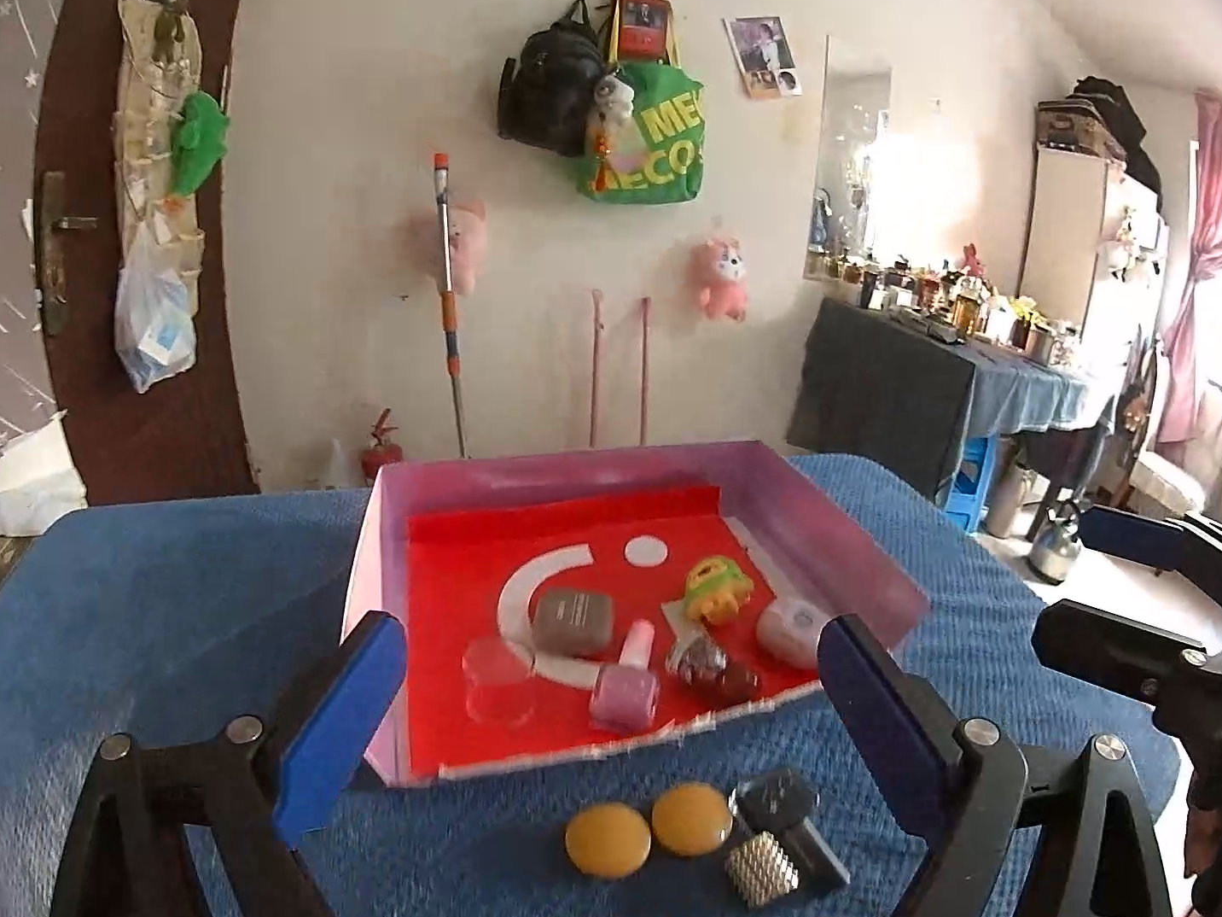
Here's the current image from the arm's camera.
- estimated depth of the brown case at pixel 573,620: 309 millimeters
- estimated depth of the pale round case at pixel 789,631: 299 millimeters
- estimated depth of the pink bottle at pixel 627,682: 264 millimeters
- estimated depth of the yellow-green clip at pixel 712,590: 321 millimeters
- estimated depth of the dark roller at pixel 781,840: 187 millimeters
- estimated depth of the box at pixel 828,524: 359 millimeters
